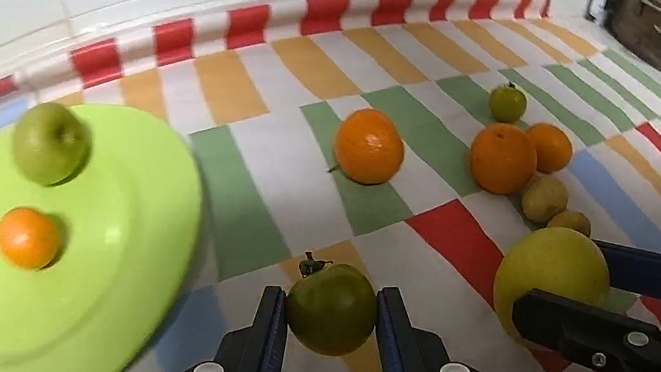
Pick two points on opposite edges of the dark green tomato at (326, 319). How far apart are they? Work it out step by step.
Actual span ≈ 2.9 cm
Opposite edges: (314, 351), (349, 264)
Span in the image = √((349 − 314)² + (351 − 264)²) = 94 px
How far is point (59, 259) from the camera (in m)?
0.17
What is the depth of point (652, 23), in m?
0.39
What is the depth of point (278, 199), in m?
0.21
